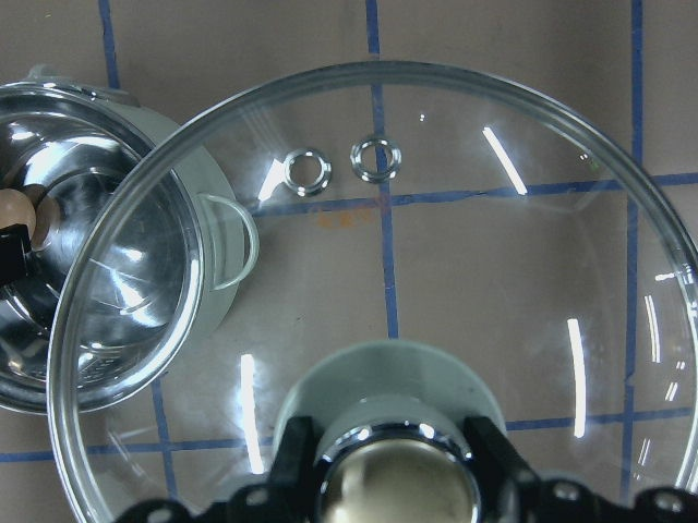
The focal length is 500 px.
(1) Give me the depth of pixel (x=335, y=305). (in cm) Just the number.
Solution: 50
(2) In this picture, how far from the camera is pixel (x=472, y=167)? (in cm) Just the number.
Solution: 47
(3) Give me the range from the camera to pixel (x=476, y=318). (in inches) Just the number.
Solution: 19
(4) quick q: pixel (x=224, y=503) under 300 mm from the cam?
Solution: yes
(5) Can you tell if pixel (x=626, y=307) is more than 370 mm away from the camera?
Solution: yes
